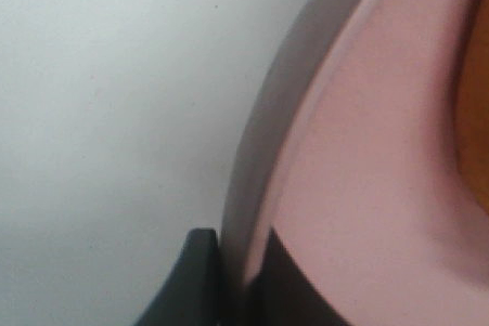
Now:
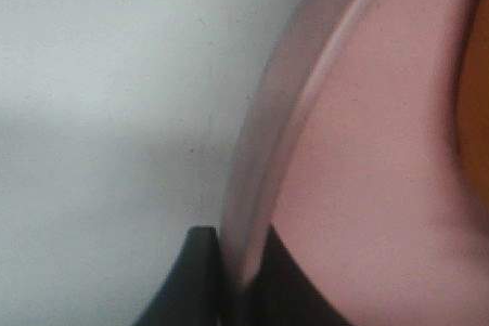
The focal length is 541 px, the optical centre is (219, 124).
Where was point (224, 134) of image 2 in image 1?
out of view
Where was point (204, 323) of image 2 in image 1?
on the gripper
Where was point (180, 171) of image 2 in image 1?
hidden
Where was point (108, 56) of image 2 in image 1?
hidden
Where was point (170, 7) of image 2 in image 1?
out of view
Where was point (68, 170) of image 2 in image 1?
hidden
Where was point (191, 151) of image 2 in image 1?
out of view
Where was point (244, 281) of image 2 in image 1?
on the gripper
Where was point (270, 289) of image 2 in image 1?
on the gripper
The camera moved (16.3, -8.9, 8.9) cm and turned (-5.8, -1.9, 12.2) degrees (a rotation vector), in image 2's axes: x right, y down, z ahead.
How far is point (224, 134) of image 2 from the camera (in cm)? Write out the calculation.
In image 1: out of view, so can't triangulate
Estimated depth ≈ 21.0 cm
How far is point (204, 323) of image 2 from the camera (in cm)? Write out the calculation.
In image 1: it moves with the camera, so can't triangulate
Estimated depth ≈ 7.9 cm
